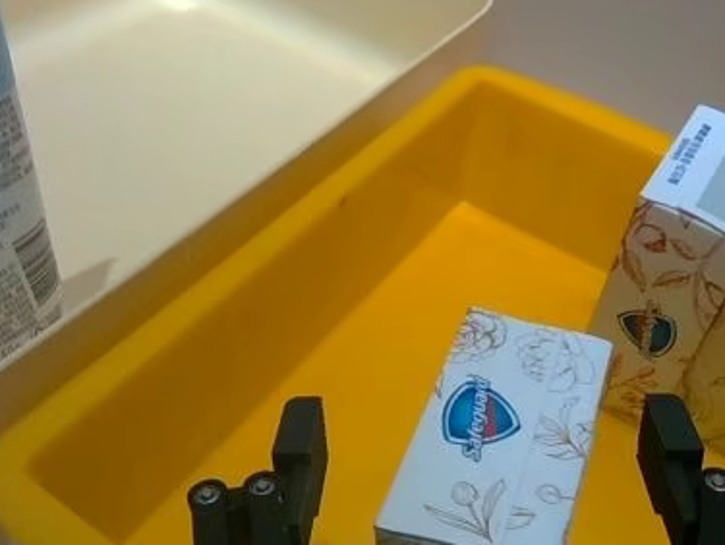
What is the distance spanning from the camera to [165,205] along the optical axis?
0.353 m

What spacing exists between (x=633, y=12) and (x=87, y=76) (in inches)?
11.32

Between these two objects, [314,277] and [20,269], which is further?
[314,277]

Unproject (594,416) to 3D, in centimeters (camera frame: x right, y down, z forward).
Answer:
(5.0, 3.1, 15.8)

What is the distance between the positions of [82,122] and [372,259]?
0.187 meters

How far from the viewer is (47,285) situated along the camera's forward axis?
0.249 meters

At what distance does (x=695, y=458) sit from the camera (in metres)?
0.148

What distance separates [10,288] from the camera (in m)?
0.237

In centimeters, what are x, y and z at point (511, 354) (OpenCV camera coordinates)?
(3.4, 1.8, 16.9)

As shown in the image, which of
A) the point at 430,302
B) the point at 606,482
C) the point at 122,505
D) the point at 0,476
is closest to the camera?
the point at 0,476

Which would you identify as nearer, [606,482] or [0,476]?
[0,476]

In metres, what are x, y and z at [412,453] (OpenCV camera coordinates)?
(0.010, 0.036, 0.153)

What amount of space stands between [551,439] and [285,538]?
56 mm

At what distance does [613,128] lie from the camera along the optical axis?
0.291 m

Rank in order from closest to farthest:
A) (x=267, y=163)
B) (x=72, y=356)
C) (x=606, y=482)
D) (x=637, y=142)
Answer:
(x=72, y=356) < (x=606, y=482) < (x=637, y=142) < (x=267, y=163)

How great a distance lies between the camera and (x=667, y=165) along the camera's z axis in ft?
0.732

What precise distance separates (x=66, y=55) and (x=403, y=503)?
375 millimetres

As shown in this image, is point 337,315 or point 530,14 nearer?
point 337,315

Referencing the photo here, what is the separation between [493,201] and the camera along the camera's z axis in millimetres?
344

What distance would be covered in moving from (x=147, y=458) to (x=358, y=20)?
0.943ft

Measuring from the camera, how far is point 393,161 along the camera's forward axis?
0.276 meters

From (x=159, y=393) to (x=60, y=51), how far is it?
0.292 meters

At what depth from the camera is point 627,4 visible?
0.356m
